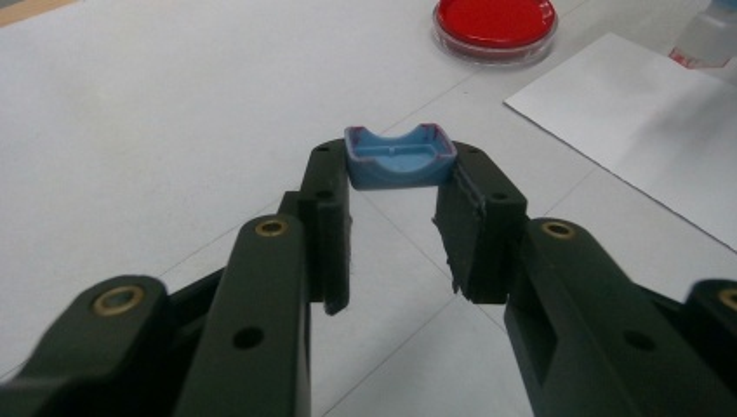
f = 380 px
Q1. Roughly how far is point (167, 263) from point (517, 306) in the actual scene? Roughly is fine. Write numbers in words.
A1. fifteen centimetres

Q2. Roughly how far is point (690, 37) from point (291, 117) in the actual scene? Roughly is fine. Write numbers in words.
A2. twenty centimetres

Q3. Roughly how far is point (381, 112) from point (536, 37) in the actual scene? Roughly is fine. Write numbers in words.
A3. eleven centimetres

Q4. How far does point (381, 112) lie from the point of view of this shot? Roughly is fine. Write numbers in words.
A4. twenty-two centimetres

